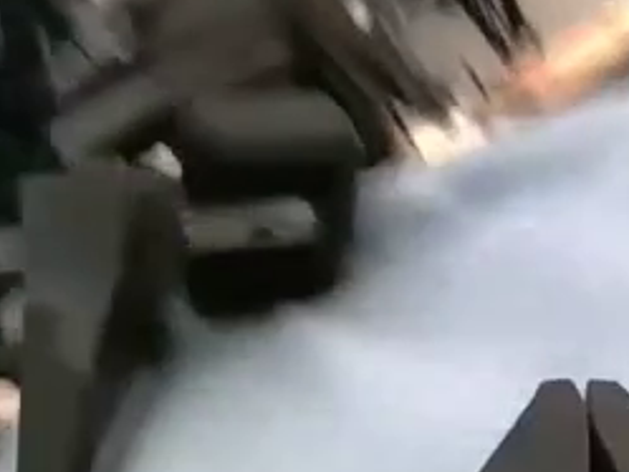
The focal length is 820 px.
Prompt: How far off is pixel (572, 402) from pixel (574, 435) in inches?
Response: 0.4 inches.

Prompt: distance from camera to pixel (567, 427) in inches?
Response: 3.3 inches.

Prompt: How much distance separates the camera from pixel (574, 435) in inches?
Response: 3.2 inches.

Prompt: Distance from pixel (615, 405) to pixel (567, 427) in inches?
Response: 0.4 inches.

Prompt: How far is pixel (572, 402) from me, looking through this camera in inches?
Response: 3.6 inches.

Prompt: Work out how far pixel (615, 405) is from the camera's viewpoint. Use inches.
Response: 3.5 inches.

